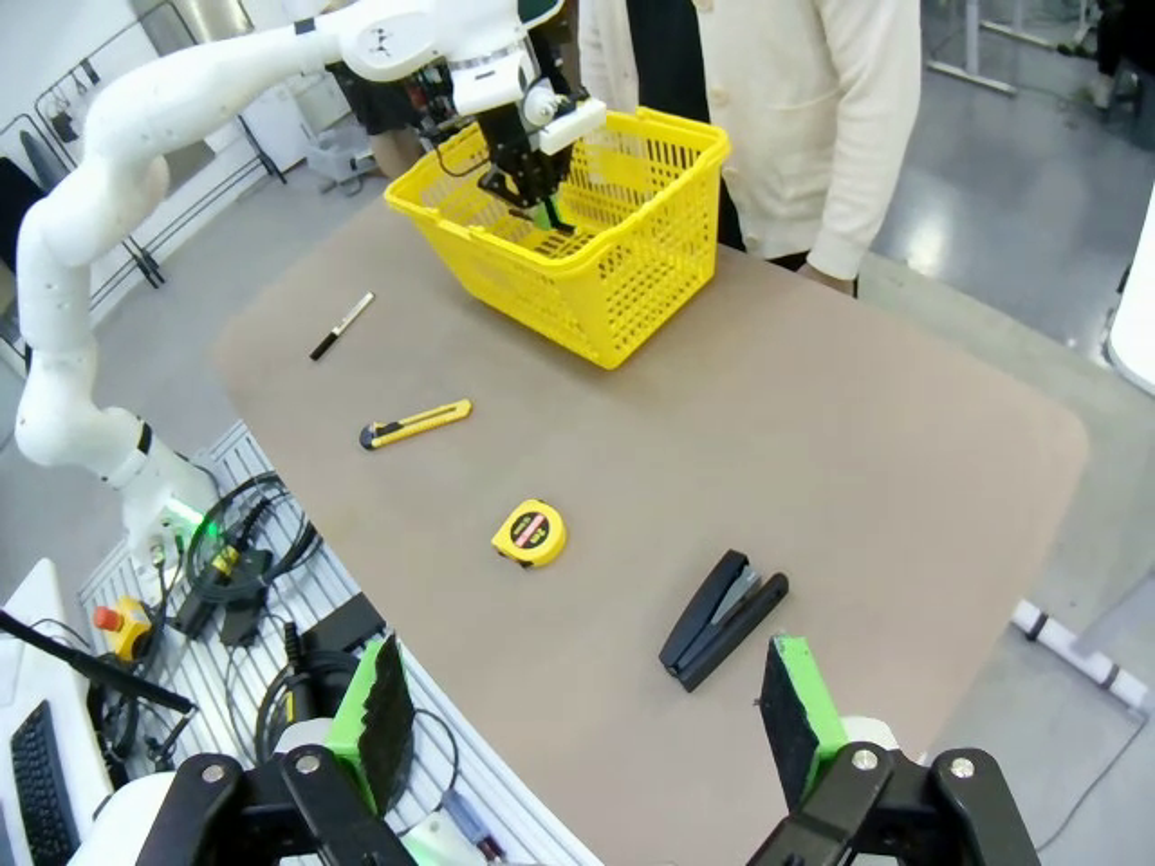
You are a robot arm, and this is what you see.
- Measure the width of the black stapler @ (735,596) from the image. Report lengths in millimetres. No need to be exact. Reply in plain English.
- Close to 53 millimetres.
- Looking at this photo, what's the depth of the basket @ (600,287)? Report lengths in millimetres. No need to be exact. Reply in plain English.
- 600 millimetres.
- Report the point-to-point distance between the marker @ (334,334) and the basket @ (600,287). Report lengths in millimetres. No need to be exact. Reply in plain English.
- Best guess: 490 millimetres.
